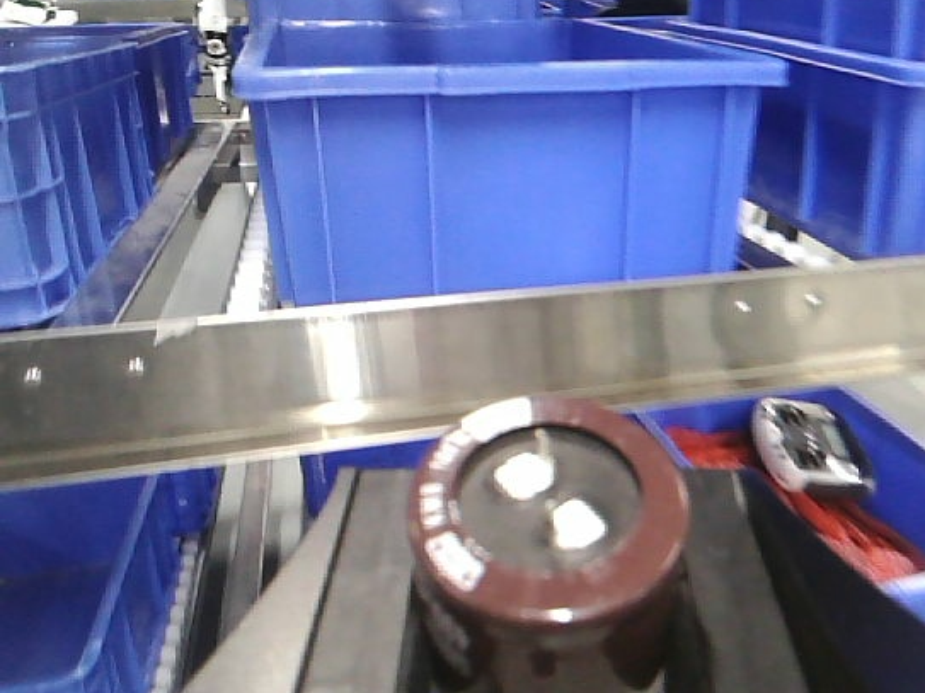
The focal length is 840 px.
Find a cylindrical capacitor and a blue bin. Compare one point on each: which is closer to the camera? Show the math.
Cylindrical capacitor: pixel (551, 506), depth ~ 9.1 cm
Blue bin: pixel (436, 159), depth ~ 52.7 cm
Comparison: 9.1 < 52.7
Answer: cylindrical capacitor
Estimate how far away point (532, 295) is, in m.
0.59
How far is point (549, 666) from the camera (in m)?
0.08
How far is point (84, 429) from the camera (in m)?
0.55
